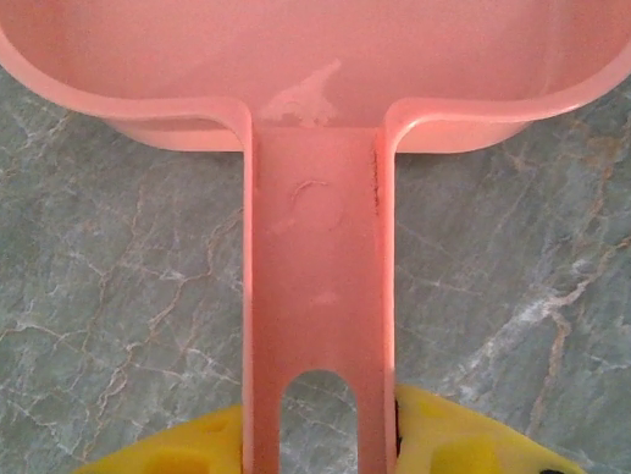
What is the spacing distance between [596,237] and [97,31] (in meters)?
0.14

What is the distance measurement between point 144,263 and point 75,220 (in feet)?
0.08

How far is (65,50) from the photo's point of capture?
114mm

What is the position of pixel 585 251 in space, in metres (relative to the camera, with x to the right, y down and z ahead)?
(0.077, 0.004, 0.136)

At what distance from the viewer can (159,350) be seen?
14.0cm

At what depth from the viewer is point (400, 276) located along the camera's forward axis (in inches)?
5.42

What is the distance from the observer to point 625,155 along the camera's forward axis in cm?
13.4

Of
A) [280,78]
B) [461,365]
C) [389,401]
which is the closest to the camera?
[389,401]

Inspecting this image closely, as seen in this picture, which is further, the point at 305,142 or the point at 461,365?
the point at 461,365

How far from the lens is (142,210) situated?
13.8 centimetres

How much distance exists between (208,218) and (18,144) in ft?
0.19

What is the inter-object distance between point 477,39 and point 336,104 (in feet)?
0.13

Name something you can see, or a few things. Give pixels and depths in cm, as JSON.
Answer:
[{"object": "pink dustpan", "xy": [320, 45], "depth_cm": 12.0}]

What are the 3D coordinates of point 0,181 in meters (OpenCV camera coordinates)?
(-0.092, -0.016, 0.138)

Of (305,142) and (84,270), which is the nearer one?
(305,142)

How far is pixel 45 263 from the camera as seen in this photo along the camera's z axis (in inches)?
5.49

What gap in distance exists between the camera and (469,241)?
0.14 metres

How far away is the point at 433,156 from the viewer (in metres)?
0.14
